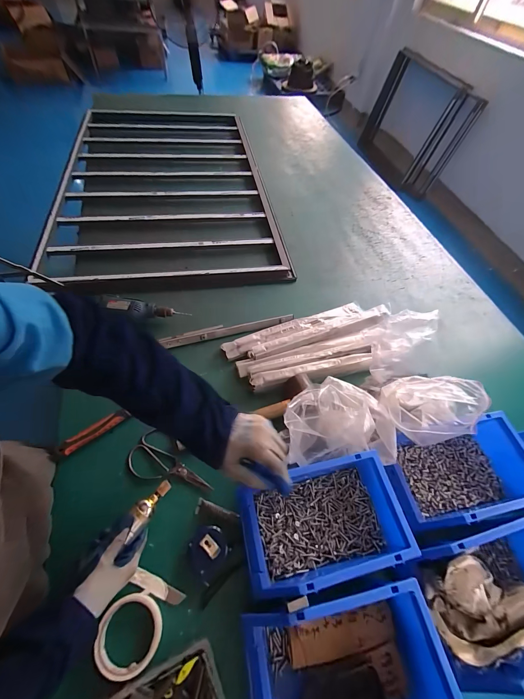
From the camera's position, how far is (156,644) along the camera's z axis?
42.3 centimetres

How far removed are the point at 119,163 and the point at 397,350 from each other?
4.046ft

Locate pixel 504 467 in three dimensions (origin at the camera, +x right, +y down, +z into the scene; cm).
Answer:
(47.9, 23.3, 56.2)

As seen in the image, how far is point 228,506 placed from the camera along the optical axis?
52.6cm

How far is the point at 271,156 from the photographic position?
1.41 m

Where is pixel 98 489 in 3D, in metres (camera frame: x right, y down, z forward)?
(-0.312, 0.268, 0.545)

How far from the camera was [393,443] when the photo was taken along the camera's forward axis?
51.7 cm

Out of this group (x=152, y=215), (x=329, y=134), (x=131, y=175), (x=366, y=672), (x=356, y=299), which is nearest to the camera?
(x=366, y=672)

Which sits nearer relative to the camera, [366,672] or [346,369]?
[366,672]

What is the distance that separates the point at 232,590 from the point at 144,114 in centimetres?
185.3

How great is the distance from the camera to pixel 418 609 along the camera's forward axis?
386 millimetres

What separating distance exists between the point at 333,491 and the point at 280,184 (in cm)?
122.9

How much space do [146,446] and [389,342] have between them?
0.59 metres

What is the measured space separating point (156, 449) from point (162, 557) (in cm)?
18.2

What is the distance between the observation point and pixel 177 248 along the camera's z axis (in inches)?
35.34

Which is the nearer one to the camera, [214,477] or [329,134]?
[214,477]

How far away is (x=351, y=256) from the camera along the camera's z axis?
97.3 centimetres

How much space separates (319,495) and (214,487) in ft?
0.64

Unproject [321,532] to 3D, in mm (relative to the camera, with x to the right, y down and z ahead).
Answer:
(102, 314, 488)

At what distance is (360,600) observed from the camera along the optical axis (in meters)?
0.39

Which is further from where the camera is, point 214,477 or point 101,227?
point 101,227

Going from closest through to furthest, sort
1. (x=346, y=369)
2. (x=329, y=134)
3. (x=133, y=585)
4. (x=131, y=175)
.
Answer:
1. (x=133, y=585)
2. (x=346, y=369)
3. (x=131, y=175)
4. (x=329, y=134)

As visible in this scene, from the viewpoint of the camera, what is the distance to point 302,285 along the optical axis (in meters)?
0.88
